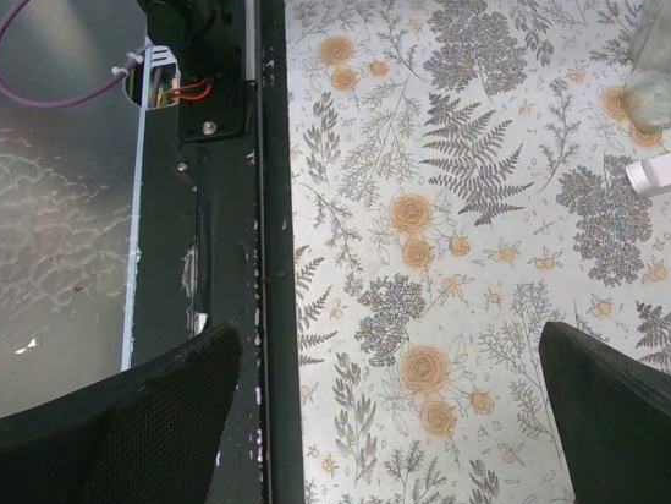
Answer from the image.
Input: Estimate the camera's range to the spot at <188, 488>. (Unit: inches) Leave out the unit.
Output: 4.5
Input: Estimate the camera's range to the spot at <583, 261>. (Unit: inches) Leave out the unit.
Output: 17.7
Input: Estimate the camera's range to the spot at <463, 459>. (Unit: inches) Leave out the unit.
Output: 16.2
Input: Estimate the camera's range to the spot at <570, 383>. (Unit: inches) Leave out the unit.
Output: 4.8
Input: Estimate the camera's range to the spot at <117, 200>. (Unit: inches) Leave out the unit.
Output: 22.4
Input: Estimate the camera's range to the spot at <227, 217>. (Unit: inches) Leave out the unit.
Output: 21.2
